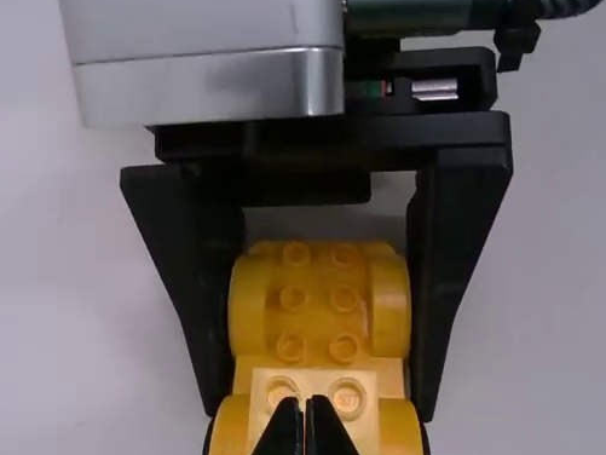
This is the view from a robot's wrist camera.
Q: Which is nearer in depth, the surface at (364, 144) or the surface at (6, 328)?
1: the surface at (364, 144)
2: the surface at (6, 328)
A: 1
Q: Distance from camera: which is greater, the surface at (182, 234) or the surface at (65, 351)?
1: the surface at (65, 351)
2: the surface at (182, 234)
A: 1
Q: Tell me how far into the scene the surface at (592, 431) sits, measured from the camera.
1: 0.255 meters
2: 0.148 meters
A: 2
Q: How far away does the surface at (96, 102) sit from the point where this was shot?
1: 0.010 meters
2: 0.039 meters
3: 0.020 meters
4: 0.077 meters
A: 4
